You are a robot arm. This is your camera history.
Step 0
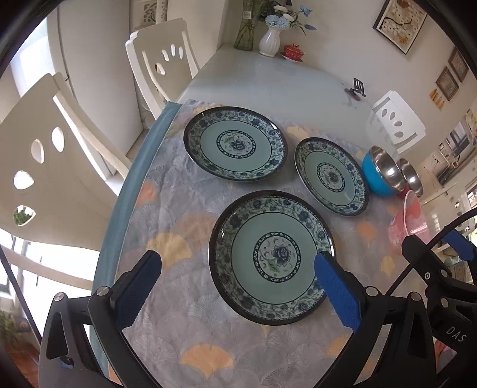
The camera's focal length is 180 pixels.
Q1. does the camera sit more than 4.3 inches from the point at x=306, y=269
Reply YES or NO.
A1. YES.

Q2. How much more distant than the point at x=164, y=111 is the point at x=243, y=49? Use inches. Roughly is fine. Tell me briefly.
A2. The point at x=243, y=49 sits 12 inches further back.

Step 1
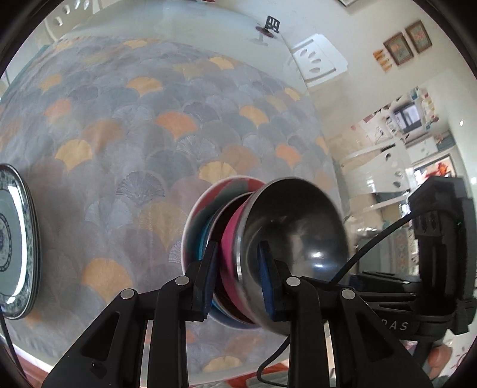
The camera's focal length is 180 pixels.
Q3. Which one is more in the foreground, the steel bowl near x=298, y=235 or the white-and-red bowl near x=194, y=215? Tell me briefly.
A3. I'd say the white-and-red bowl.

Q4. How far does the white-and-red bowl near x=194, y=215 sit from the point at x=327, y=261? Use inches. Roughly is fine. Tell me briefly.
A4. Roughly 5 inches.

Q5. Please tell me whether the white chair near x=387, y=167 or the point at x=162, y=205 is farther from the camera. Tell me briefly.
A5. That's the white chair near x=387, y=167.

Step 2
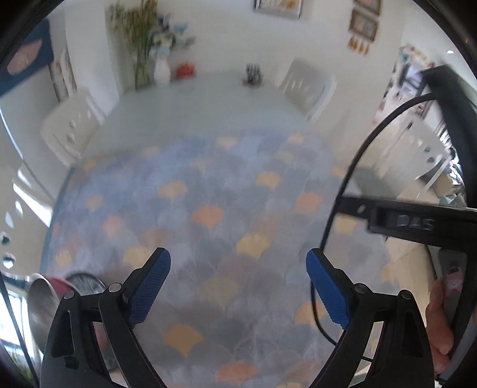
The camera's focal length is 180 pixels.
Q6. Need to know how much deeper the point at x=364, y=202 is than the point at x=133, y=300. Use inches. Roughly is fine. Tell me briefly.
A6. 2 inches.

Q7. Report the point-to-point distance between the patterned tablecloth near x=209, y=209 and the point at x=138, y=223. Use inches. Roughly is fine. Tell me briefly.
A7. Around 5 inches.

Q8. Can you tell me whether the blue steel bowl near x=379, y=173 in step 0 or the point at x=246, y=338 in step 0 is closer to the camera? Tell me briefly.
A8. Pretty sure it's the point at x=246, y=338 in step 0.

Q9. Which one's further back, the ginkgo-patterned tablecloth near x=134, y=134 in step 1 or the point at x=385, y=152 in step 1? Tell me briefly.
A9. The point at x=385, y=152 in step 1, I'd say.

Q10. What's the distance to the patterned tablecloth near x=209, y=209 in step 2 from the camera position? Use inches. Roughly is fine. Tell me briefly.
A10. Around 13 inches.

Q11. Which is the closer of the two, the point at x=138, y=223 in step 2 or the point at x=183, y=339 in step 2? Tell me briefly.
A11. That's the point at x=183, y=339 in step 2.

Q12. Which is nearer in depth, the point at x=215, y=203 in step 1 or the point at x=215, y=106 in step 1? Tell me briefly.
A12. The point at x=215, y=203 in step 1, I think.

